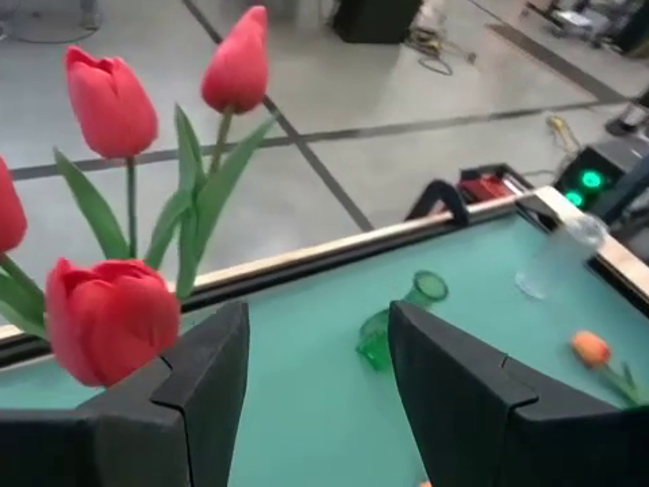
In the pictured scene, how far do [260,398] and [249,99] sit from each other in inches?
13.00

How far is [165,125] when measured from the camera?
2.091 m

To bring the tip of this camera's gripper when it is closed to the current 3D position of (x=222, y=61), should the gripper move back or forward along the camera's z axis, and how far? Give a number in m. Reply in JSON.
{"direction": "forward", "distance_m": 0.075}

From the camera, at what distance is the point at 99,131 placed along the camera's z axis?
0.573 ft

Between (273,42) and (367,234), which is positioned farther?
(273,42)

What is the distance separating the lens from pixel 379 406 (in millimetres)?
475

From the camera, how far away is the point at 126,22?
2.694m

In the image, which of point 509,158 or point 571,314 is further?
point 509,158

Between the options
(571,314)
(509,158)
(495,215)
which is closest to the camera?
(571,314)

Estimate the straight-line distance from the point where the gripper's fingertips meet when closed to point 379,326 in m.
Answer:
0.397

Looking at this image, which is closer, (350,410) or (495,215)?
(350,410)

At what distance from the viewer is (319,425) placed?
17.32 inches

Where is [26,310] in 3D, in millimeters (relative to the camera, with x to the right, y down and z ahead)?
(-121, 27, 166)

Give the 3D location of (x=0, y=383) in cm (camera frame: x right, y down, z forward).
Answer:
(-29.2, 12.6, 36.5)

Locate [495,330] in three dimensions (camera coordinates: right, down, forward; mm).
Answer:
(225, 116, 602)

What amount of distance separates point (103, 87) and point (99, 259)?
1.487 meters

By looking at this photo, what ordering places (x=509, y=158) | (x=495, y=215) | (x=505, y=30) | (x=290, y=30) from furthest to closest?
1. (x=505, y=30)
2. (x=290, y=30)
3. (x=509, y=158)
4. (x=495, y=215)

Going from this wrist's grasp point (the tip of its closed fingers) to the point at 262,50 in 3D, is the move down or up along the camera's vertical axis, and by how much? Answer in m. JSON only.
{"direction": "up", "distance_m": 0.106}

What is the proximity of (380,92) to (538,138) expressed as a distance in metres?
1.168

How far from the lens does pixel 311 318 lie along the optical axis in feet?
1.723

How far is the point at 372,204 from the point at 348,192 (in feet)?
0.431

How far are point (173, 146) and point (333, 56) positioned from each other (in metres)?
1.695

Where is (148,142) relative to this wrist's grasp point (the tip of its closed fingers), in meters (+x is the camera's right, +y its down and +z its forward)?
(-0.078, -0.065, 0.078)

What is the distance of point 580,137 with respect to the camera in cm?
341.1

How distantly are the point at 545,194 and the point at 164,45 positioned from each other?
2.536 metres

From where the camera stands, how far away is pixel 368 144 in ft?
8.270

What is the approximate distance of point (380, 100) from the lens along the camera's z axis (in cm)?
293.8
